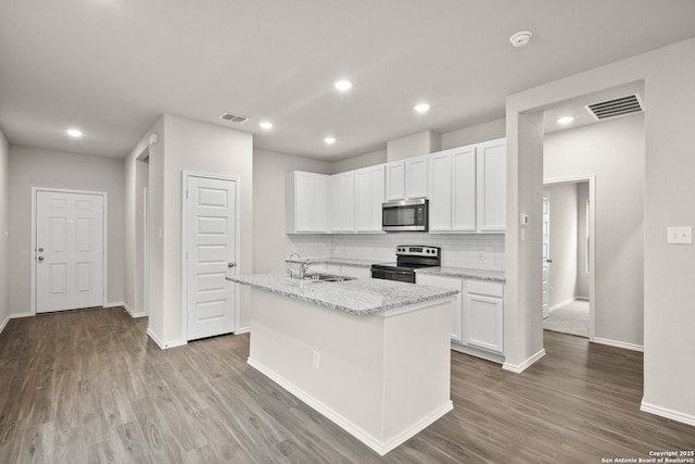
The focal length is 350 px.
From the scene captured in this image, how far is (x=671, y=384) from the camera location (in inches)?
100

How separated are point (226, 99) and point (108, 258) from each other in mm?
4607

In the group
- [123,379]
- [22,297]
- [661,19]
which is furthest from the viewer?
[22,297]

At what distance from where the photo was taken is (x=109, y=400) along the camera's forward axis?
2.83 m

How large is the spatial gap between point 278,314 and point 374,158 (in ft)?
12.2

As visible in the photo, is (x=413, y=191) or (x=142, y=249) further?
(x=142, y=249)

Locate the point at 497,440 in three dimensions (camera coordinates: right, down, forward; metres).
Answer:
(0.98, 1.36, 2.28)

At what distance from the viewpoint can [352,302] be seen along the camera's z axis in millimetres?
2180

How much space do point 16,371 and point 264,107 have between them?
11.9ft

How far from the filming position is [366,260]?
5.92 meters

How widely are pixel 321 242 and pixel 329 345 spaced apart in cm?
410

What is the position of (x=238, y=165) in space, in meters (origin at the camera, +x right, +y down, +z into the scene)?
(-1.48, -0.90, 4.74)

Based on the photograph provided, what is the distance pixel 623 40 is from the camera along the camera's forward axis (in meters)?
2.51

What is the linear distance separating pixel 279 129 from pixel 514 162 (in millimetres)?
2963

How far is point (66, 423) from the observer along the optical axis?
98.4 inches

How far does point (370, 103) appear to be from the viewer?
150 inches

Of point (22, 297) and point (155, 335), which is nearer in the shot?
point (155, 335)

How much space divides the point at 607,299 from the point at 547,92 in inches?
109

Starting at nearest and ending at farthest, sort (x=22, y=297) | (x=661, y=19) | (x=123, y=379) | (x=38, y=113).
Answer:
(x=661, y=19)
(x=123, y=379)
(x=38, y=113)
(x=22, y=297)

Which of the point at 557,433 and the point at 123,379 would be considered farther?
the point at 123,379

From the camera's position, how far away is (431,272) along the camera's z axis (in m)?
4.16

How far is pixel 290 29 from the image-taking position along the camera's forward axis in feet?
7.98

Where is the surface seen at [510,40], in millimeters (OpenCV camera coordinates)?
(1178, -1378, 2516)
